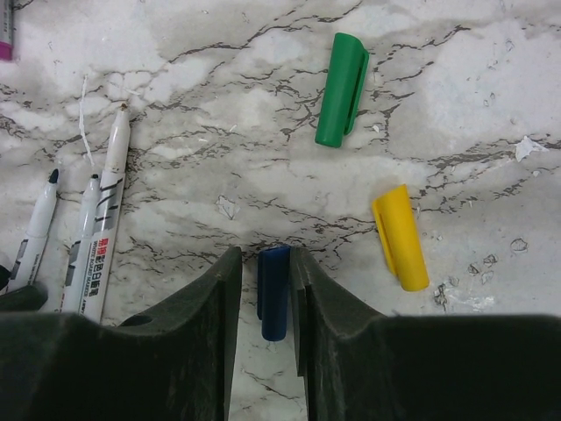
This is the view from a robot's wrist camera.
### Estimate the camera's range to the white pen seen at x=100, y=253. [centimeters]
Its depth is about 16.4 centimeters.

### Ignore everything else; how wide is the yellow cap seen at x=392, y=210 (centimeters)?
Around 1.4 centimeters across.

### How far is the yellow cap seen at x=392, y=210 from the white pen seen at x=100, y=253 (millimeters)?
They're about 135 millimeters apart.

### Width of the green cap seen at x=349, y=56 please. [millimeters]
Just about 14 millimeters.

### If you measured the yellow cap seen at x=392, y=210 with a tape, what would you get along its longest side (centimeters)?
Probably 3.9 centimeters.

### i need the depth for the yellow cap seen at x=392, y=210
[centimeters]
13.2 centimeters or so.

